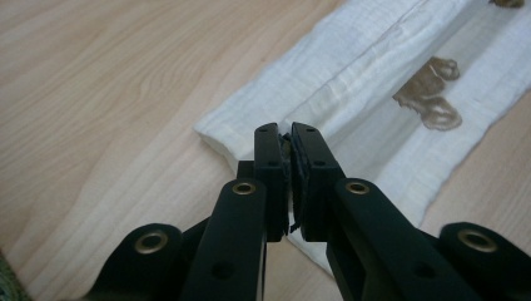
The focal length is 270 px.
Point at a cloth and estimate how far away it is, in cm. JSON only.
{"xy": [328, 85], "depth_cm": 15.1}
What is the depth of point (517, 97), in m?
0.191
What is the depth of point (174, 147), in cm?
17.8
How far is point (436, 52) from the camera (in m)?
0.206
